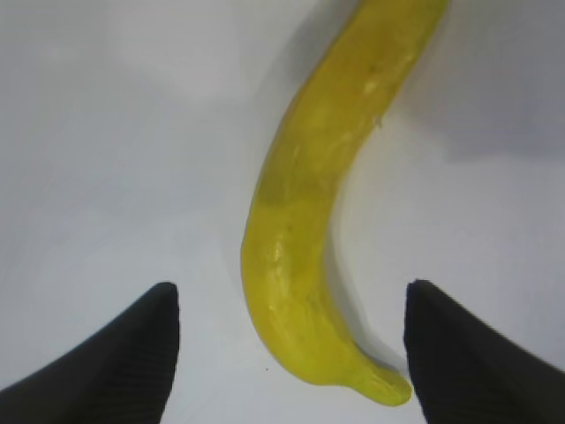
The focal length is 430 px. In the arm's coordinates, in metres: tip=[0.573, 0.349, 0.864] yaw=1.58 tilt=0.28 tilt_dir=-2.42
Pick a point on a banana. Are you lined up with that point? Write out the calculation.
Banana: pixel (344, 99)
Spot straight below the gripper: (315, 253)
Offset right in the image ≈ 0.011 m
Offset up in the image ≈ 0.062 m
Image right, in the arm's axes = (cos(yaw), sin(yaw)) = (cos(1.58), sin(1.58)) = (-0.009, 1.000)
Image up, in the arm's axes = (-sin(yaw), cos(yaw)) = (-1.000, -0.009)
Move = offset right * image right + offset up * image up = 0.011 * (-0.009, 1.000) + 0.062 * (-1.000, -0.009) = (-0.062, 0.010) m
Goal = tip + move = (0.573, 0.349) + (-0.062, 0.010) = (0.511, 0.359) m
Length of the move = sqrt((-0.062)^2 + 0.010^2) = 0.063 m
Lined up (within 0.02 m)? 0.063 >= 0.02, so no
